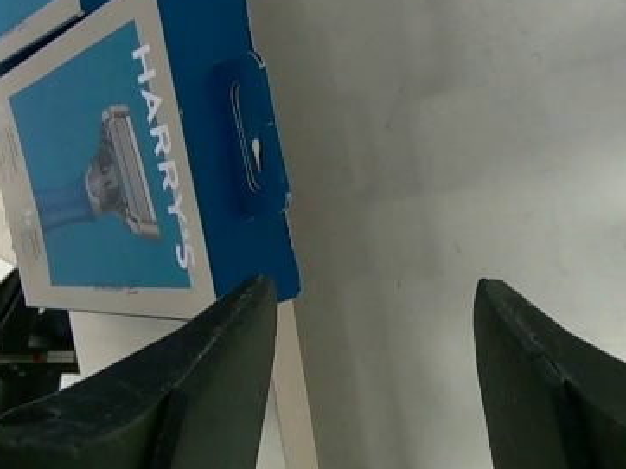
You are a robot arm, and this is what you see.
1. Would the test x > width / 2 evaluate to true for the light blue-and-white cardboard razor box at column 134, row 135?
no
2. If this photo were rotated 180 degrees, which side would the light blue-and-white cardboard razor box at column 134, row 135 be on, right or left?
right
